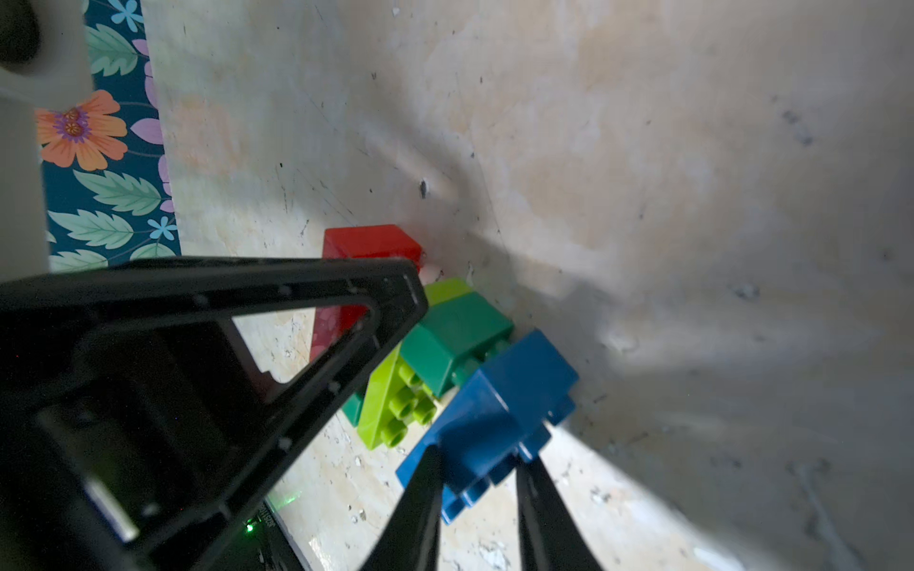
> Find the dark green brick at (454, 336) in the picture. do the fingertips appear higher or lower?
The fingertips are lower in the picture.
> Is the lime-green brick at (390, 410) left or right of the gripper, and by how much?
Best guess: 3 cm left.
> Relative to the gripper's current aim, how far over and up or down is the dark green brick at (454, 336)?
1 cm left and 3 cm up, roughly.
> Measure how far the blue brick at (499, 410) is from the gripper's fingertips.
approx 3 cm
